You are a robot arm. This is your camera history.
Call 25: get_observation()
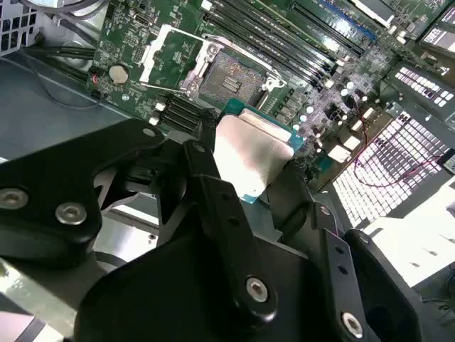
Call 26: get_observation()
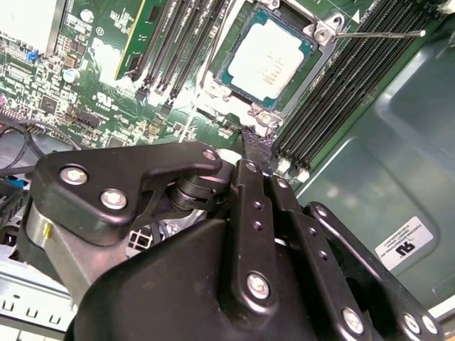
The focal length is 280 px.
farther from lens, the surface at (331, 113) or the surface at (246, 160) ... The surface at (331, 113).
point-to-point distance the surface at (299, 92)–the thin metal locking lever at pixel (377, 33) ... 6.4 centimeters.
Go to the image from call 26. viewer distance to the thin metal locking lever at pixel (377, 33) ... 19.2 centimeters.
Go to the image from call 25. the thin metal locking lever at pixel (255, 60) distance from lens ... 29.8 centimeters.
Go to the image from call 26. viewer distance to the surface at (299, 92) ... 21.6 centimeters.
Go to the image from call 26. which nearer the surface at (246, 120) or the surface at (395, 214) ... The surface at (395, 214).
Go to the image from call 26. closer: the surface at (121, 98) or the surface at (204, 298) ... The surface at (204, 298).
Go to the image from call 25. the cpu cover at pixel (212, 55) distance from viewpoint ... 29.4 centimeters.
